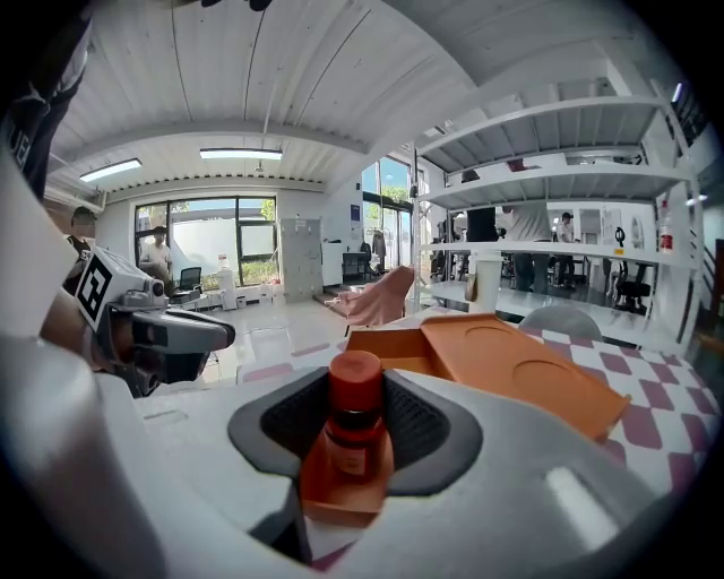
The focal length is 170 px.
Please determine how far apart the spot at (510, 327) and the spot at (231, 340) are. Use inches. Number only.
15.0
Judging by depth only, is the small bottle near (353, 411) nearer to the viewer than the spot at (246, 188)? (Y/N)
Y
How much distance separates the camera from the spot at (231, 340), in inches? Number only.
6.1
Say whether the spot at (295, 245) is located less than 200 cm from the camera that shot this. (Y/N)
N
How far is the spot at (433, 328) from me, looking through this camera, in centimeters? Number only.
24.8
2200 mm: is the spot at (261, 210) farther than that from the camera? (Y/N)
Y
